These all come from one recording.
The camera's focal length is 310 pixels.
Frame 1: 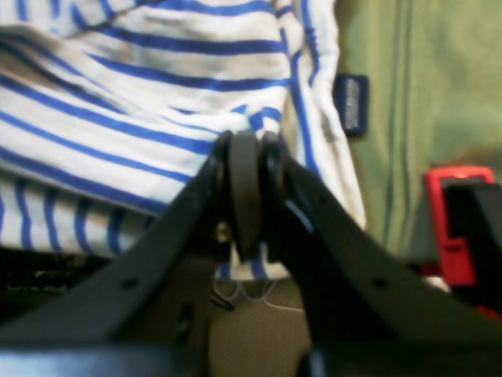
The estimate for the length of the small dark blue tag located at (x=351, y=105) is 3.4 cm.
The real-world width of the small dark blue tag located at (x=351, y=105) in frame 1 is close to 1.8 cm.
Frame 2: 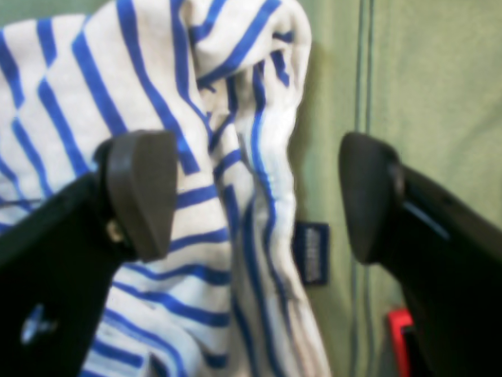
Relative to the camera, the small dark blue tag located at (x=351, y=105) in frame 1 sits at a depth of 16.4 cm.
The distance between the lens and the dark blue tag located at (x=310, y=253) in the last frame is 15.4 cm.
